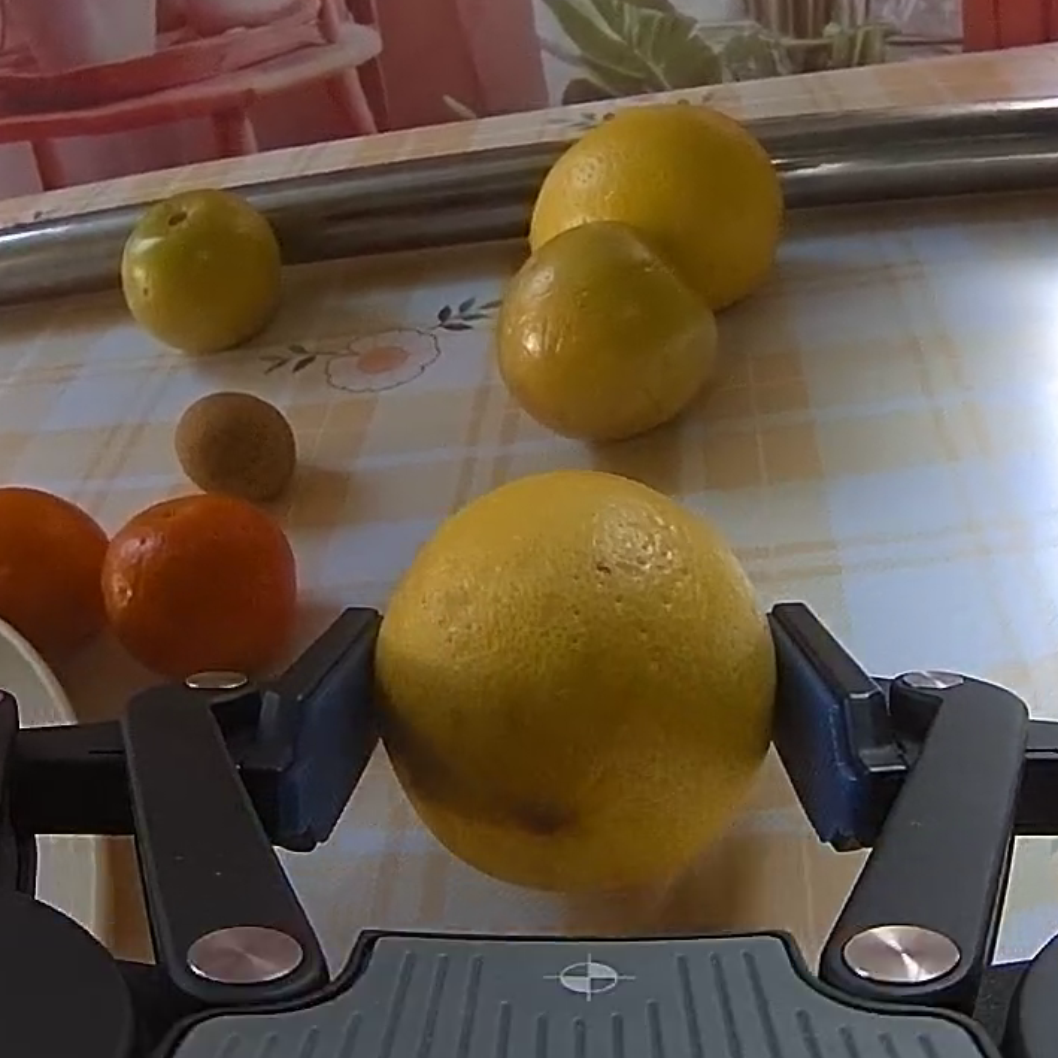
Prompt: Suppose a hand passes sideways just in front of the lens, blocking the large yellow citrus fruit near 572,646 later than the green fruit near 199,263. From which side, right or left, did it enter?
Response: Left.

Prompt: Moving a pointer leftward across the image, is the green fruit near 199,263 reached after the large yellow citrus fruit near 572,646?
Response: Yes.

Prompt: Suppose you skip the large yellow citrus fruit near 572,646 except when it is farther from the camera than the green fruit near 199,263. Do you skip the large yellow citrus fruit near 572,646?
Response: Yes.

